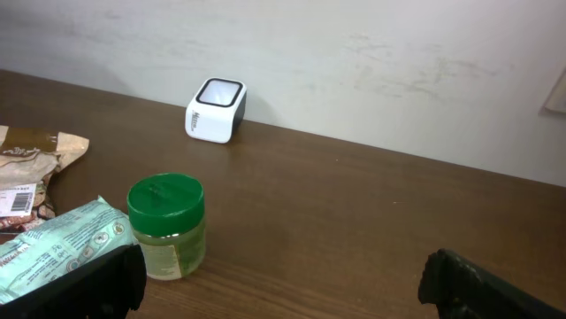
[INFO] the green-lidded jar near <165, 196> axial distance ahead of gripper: 148 millimetres
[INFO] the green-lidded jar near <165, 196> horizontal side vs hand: left
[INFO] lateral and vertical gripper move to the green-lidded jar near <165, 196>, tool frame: left: 104 millimetres / down: 67 millimetres
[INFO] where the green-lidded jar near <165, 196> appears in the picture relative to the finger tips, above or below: above
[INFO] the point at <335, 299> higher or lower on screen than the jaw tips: lower
